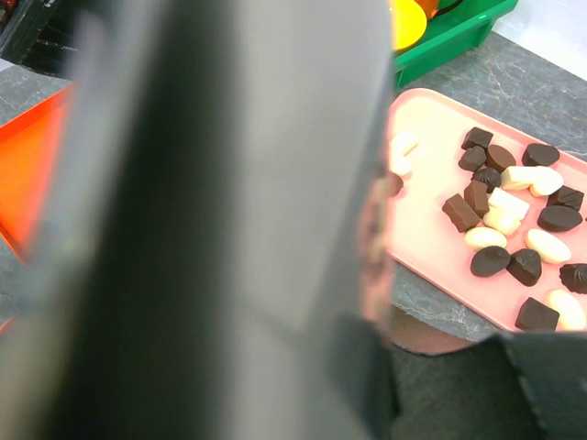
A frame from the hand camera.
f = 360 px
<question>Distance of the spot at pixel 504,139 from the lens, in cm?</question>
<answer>41.0</answer>
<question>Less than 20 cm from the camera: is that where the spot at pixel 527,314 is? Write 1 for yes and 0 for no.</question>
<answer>0</answer>
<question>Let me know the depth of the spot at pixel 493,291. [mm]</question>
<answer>331</answer>
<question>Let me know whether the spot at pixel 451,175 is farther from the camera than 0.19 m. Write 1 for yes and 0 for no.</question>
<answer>1</answer>
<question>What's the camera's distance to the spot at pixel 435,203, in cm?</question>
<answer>37.7</answer>
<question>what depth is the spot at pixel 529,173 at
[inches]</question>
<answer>14.3</answer>
